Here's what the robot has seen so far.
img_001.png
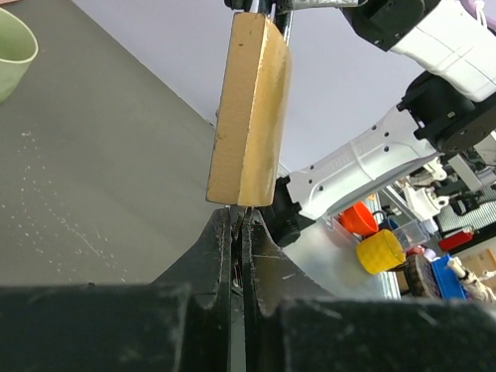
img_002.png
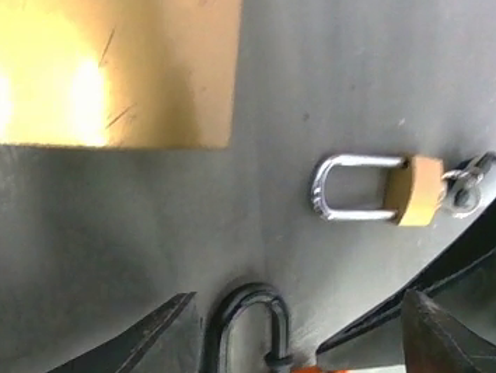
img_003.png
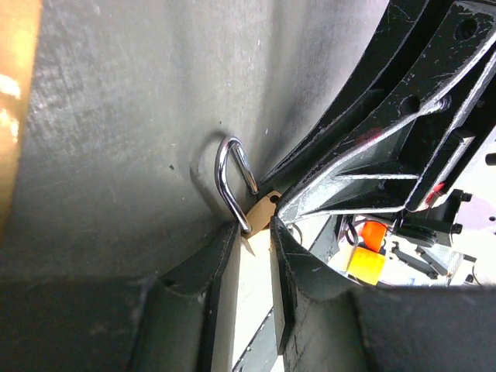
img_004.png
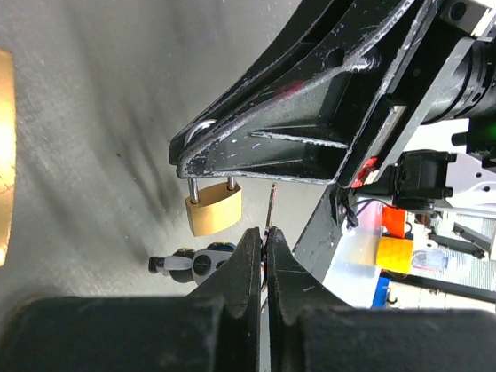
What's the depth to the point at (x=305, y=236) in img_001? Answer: 84.7 cm from the camera.
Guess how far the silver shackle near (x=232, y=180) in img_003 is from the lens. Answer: Approximately 13.8 cm.
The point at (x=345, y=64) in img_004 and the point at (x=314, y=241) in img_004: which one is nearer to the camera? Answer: Going with the point at (x=345, y=64) in img_004.
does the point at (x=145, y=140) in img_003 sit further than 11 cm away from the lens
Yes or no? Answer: No
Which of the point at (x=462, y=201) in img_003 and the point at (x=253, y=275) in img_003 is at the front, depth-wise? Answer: The point at (x=253, y=275) in img_003, I think.
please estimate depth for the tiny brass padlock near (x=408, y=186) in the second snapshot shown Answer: The tiny brass padlock near (x=408, y=186) in the second snapshot shown sits about 22.1 cm away.
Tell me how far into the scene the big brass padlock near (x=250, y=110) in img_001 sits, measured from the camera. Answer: The camera is 9.7 cm from the big brass padlock near (x=250, y=110) in img_001.
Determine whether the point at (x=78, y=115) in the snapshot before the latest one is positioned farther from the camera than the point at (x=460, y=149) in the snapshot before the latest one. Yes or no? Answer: No
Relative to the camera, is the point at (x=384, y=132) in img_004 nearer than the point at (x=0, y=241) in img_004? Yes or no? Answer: No
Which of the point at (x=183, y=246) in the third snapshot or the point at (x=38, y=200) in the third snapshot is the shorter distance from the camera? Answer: Closer: the point at (x=38, y=200) in the third snapshot
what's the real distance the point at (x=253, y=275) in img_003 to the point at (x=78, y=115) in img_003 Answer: Close to 16.4 cm.
